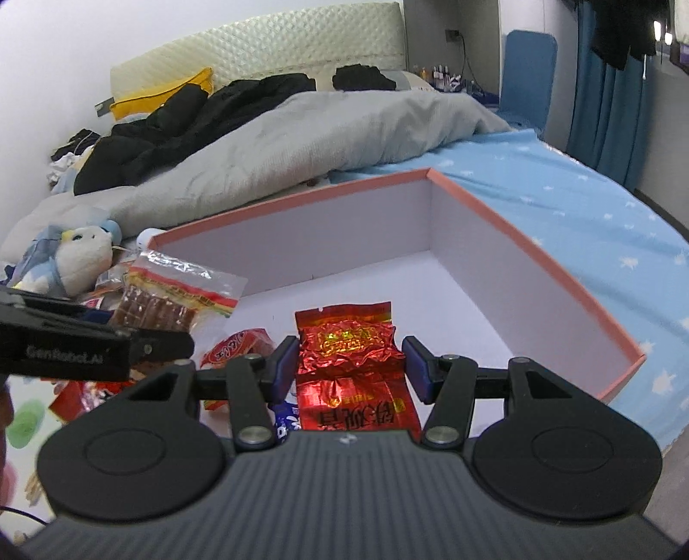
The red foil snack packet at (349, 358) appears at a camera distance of 13cm.
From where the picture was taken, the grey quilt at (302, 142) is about 57cm away.
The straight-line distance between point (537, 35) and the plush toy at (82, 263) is 187cm.
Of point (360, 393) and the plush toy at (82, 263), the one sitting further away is the plush toy at (82, 263).
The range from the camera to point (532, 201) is 48cm.
